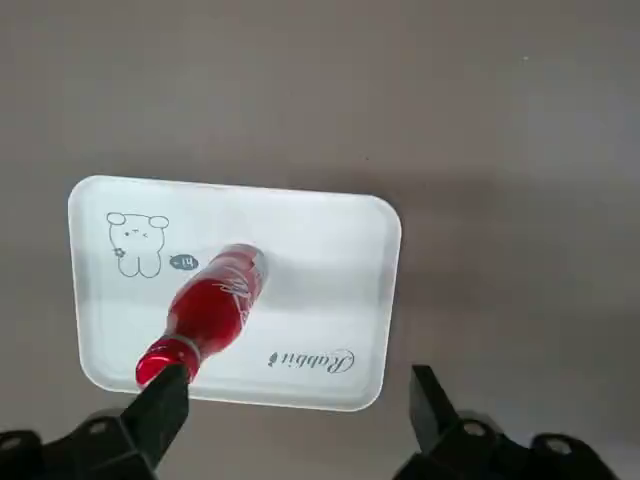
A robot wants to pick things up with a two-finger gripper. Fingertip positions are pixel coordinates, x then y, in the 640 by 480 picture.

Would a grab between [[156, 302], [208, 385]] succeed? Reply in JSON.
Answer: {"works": true}

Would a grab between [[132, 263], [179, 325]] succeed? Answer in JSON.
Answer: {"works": false, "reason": "finger_hits_object"}

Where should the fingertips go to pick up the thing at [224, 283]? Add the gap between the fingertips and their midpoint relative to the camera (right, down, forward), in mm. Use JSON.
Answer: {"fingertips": [[133, 324], [237, 345]], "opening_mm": 61, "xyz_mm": [-78, 51, 221]}

